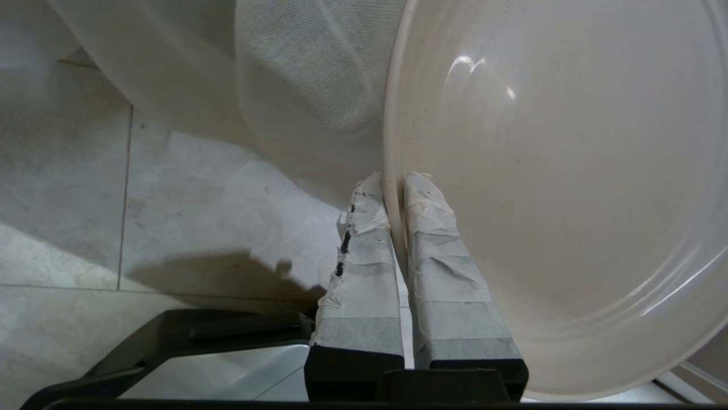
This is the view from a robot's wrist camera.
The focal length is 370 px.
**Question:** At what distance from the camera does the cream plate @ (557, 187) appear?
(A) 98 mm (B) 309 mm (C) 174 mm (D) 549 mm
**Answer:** C

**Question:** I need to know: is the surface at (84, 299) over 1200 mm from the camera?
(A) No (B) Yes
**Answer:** A

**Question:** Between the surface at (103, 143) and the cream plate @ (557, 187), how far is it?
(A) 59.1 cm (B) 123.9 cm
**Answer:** A

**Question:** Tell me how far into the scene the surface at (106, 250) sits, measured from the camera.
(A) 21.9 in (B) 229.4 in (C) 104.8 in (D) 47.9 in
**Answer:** A

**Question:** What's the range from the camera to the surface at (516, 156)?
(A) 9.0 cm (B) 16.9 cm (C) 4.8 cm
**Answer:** B

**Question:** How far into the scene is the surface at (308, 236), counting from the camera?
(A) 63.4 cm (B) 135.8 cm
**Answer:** A

